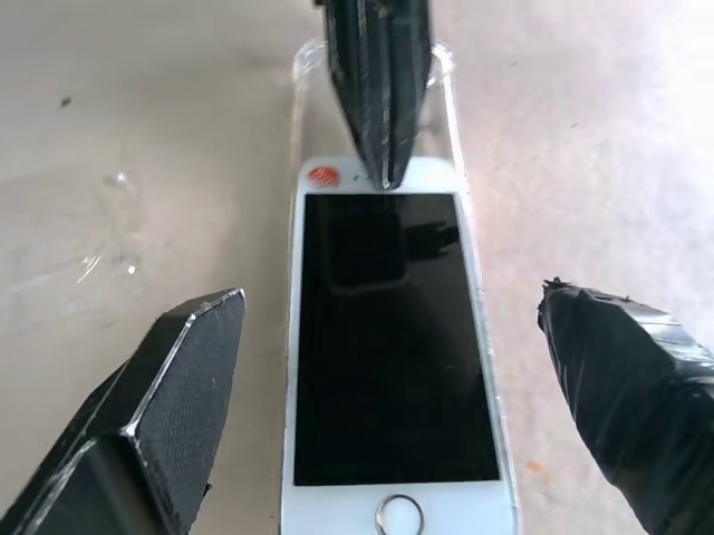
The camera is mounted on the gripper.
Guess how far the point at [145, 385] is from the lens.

It's roughly 6.2 centimeters from the lens.

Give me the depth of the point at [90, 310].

Close to 13.1 centimeters.

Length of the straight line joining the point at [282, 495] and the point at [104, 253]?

Best guess: 9.2 centimeters.

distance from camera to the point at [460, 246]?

About 13.1 centimeters.

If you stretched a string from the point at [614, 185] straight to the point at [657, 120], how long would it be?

I get 3.5 centimeters.

